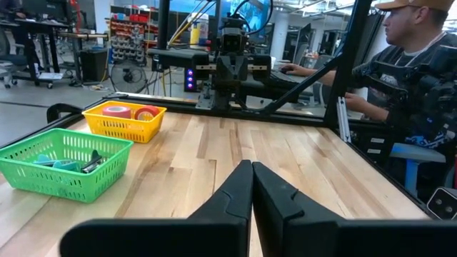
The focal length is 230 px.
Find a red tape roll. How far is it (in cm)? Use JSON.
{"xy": [150, 111], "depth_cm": 60.7}
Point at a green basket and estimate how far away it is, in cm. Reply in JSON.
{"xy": [64, 143], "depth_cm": 46.5}
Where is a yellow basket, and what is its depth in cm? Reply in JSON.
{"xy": [132, 129], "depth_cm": 55.0}
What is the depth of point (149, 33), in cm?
374.4
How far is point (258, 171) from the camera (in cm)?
9.3
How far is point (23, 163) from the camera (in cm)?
33.6
